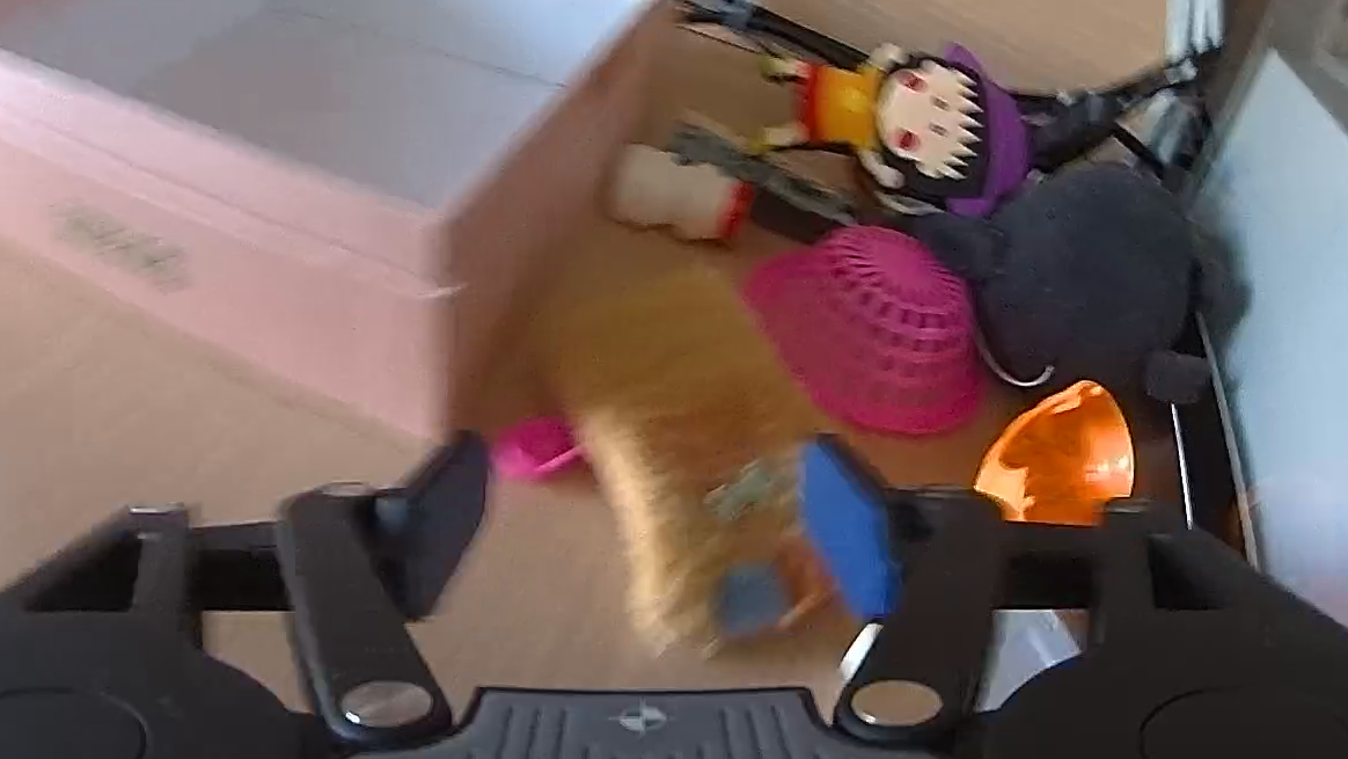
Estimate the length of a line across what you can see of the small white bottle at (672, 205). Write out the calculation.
True size ≈ 2.2 cm
Endpoints: (665, 232), (684, 163)
Apparent size = √((684 - 665)² + (232 - 163)²) = 72 px
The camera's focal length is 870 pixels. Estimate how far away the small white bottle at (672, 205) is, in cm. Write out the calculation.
Distance = focal length × true size / apparent size = 870 × 2.2 / 72 = 26.6 cm
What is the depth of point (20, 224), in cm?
19.8
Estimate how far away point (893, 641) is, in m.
0.07
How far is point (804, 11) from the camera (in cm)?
39.5
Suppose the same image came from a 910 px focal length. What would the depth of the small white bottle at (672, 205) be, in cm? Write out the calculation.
Distance = focal length × true size / apparent size = 910 × 2.2 / 72 = 27.8 cm
